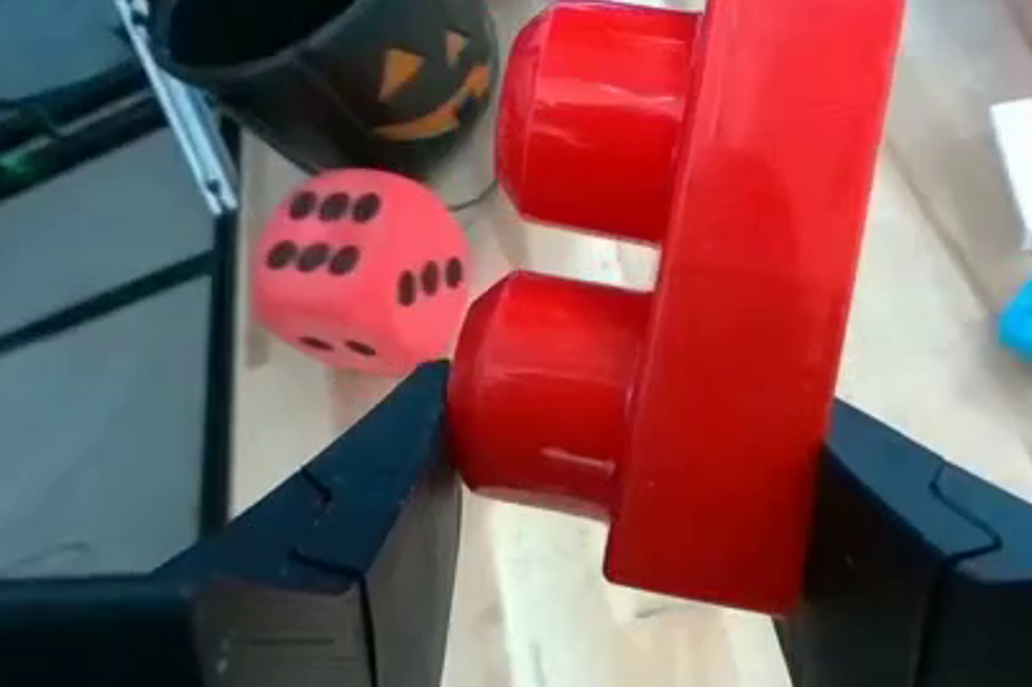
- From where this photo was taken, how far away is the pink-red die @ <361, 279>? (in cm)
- ~37.7 centimetres
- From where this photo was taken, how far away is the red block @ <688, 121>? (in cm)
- ~8.1 centimetres
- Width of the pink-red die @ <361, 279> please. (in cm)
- ~10.8 centimetres
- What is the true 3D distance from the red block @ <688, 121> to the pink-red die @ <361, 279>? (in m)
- ~0.311 metres
